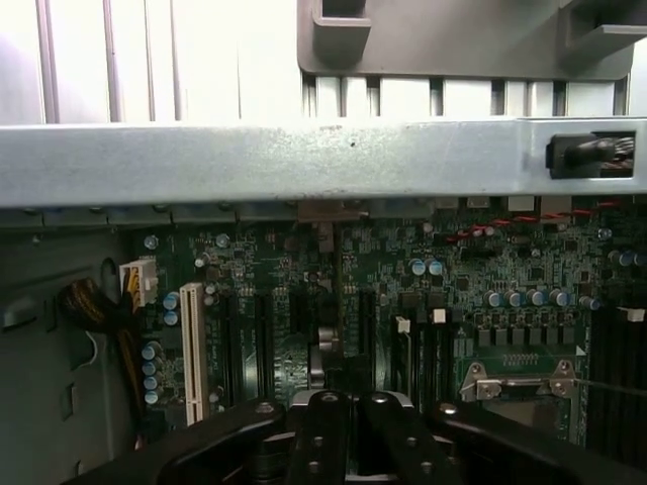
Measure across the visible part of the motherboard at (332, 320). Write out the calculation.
Physical size ~ 27.3 cm
Endpoints: (142, 320), (590, 320)
Apparent size = 590 - 142 = 448 px
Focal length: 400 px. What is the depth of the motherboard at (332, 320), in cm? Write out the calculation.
Distance from the camera = focal length * physical size / apparent size = 400 * 27.3 / 448 = 24.4 cm
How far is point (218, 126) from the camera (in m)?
0.082
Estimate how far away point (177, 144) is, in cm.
8.2
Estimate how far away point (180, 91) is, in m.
0.240
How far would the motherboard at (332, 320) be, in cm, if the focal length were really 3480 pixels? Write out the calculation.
Distance from the camera = focal length * physical size / apparent size = 3480 * 27.3 / 448 = 212.1 cm
